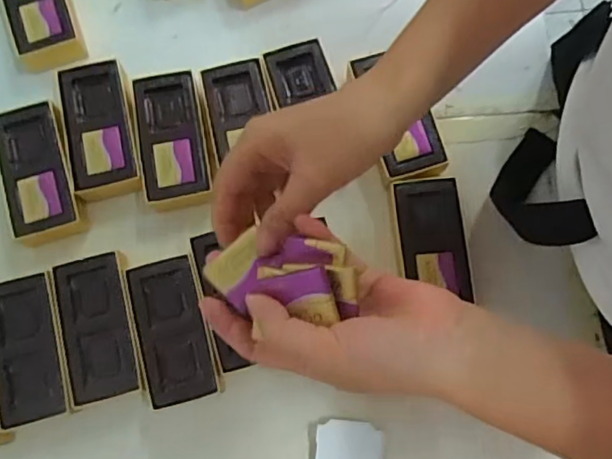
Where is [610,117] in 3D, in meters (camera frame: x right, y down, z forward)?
(0.172, -0.063, 0.322)

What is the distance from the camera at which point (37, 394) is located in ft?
1.436

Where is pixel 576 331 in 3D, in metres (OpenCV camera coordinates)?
(0.231, 0.087, 0.490)

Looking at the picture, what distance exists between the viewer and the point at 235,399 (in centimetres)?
47.5

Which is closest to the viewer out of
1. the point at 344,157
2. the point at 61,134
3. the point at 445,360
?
the point at 445,360

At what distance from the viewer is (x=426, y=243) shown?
1.525ft

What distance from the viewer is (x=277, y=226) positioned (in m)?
0.300

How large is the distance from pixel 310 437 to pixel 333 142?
0.277m

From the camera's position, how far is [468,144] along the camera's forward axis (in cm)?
51.7

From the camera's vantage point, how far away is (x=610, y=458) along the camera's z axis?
263mm

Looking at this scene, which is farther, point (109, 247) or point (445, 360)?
point (109, 247)

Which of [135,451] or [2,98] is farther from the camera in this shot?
[2,98]

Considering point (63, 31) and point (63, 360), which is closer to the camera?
point (63, 360)

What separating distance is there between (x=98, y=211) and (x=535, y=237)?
1.173 ft

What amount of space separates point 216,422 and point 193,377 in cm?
5.3

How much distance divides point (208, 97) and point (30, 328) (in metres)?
0.239

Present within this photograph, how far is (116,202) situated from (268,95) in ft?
0.536

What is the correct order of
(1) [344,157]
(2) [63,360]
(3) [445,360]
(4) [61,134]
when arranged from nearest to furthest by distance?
1. (3) [445,360]
2. (1) [344,157]
3. (2) [63,360]
4. (4) [61,134]

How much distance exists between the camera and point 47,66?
0.531 m

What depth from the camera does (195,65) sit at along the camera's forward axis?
0.537m

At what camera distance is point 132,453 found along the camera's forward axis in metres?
0.461

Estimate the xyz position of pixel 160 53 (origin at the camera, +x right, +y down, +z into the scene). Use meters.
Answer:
(-0.138, -0.167, 0.539)

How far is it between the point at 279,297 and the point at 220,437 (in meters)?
0.236
